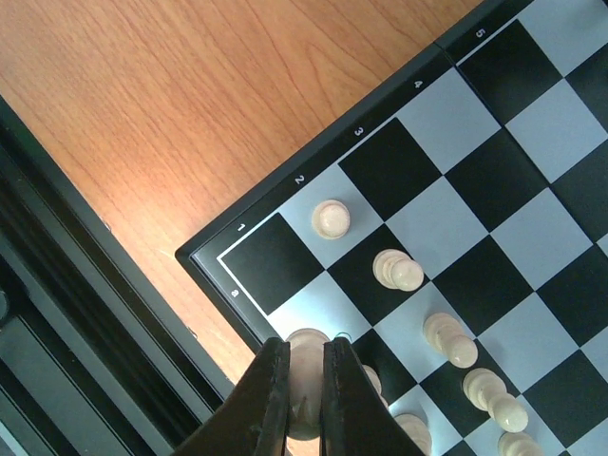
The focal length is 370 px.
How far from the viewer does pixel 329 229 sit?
0.424 feet

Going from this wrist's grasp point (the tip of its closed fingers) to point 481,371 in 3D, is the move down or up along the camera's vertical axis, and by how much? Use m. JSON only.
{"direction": "down", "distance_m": 0.027}

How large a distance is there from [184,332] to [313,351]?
116 mm

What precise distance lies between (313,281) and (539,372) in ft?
0.343

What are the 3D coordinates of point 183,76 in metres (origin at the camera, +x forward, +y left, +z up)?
(0.170, 0.056, 0.069)

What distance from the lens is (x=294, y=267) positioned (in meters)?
0.157

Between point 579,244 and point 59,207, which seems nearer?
point 579,244

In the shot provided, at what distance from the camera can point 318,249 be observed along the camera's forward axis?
6.17 inches

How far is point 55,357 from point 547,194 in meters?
0.238

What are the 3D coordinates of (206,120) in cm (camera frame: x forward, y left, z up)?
(17.1, 4.5, 4.9)

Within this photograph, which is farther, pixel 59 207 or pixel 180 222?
pixel 59 207

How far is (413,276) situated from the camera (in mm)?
129

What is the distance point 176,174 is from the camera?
6.76 inches

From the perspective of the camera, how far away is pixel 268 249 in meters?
0.157

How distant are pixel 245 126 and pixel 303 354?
111 mm

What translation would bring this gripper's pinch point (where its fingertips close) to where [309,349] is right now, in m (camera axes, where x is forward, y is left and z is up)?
(0.012, 0.000, -0.001)

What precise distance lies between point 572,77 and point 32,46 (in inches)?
9.40

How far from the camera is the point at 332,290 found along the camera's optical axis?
0.516ft

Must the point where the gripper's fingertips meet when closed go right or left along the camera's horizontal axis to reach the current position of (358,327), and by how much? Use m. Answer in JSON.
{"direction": "right", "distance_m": 0.022}

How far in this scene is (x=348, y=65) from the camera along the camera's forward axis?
0.557 feet

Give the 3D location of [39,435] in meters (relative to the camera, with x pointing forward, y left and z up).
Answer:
(0.180, 0.129, -0.102)

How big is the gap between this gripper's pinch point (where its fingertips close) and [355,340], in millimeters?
67

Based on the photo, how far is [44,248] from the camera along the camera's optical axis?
0.191m

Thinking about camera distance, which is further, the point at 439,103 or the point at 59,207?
the point at 59,207

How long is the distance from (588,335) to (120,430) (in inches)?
8.63
